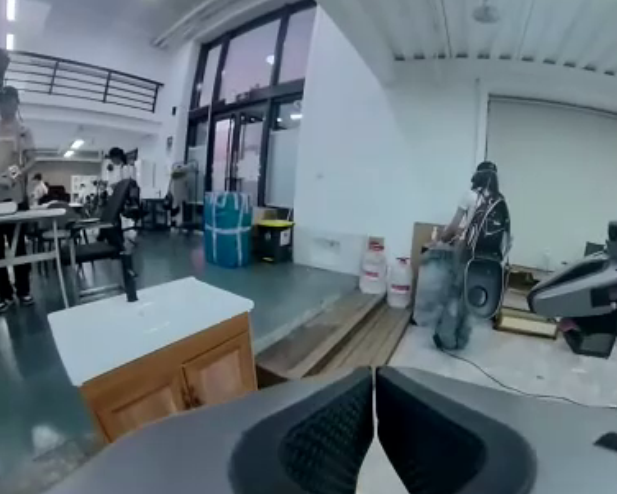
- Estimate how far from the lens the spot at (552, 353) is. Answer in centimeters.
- 142 centimeters.
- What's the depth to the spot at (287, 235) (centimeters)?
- 345 centimeters.
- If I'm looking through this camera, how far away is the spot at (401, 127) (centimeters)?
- 261 centimeters.
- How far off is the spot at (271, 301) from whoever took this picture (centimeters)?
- 216 centimeters.
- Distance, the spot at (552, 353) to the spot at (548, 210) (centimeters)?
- 153 centimeters.
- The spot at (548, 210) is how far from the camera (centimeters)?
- 184 centimeters.
